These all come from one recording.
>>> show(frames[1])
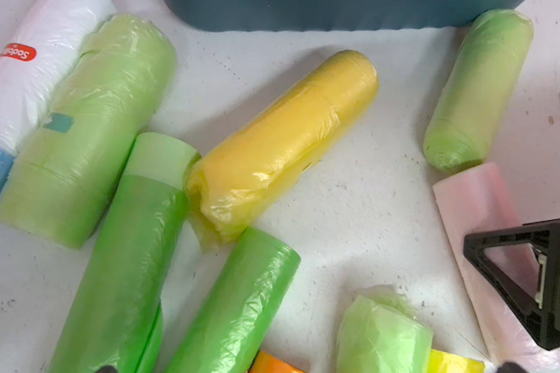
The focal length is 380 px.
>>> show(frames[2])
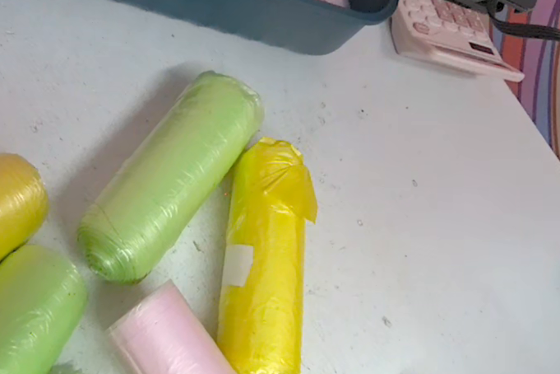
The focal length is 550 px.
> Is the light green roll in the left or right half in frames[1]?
Right
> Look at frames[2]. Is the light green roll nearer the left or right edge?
Left
